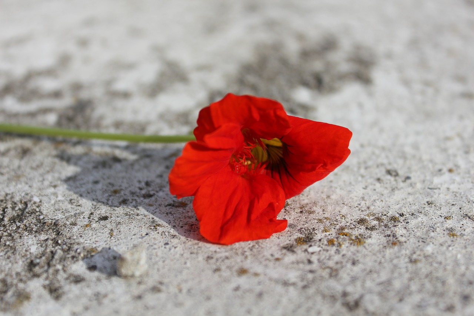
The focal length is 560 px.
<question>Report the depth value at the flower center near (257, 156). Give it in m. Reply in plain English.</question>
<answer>The flower center near (257, 156) lies at roughly 0.165 metres from the camera.</answer>
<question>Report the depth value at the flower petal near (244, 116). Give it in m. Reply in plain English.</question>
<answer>The flower petal near (244, 116) lies at roughly 0.145 metres from the camera.</answer>
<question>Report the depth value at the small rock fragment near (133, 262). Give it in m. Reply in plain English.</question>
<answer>The small rock fragment near (133, 262) lies at roughly 0.138 metres from the camera.</answer>
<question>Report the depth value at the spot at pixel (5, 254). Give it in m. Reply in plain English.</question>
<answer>The spot at pixel (5, 254) lies at roughly 0.149 metres from the camera.</answer>
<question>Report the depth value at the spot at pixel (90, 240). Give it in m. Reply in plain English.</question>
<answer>The spot at pixel (90, 240) lies at roughly 0.153 metres from the camera.</answer>
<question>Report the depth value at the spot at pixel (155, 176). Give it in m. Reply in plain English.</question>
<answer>The spot at pixel (155, 176) lies at roughly 0.188 metres from the camera.</answer>
